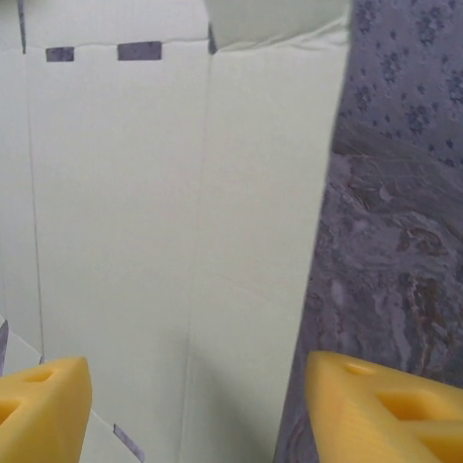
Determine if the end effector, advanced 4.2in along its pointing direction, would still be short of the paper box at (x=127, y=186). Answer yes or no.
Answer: No.
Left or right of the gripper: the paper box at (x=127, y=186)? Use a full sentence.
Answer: The lateral correction needed for the paper box at (x=127, y=186) is to the left.
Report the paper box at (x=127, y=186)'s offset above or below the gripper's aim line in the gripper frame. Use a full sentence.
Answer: In the gripper's own frame, the vertical correction needed to align with the paper box at (x=127, y=186) is 1.2in up.
